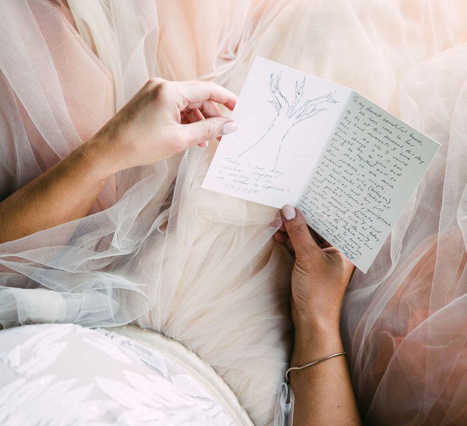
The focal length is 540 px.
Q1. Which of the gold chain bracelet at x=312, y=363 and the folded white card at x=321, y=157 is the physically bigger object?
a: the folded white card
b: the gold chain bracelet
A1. a: the folded white card

